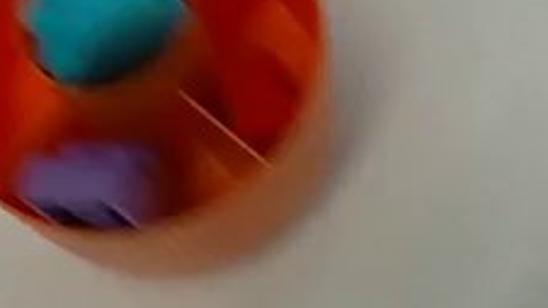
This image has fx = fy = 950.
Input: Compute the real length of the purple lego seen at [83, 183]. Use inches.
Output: 2.0 in
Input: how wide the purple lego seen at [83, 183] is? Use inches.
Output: 1.2 in
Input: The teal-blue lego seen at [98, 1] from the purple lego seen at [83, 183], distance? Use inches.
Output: 2.5 in
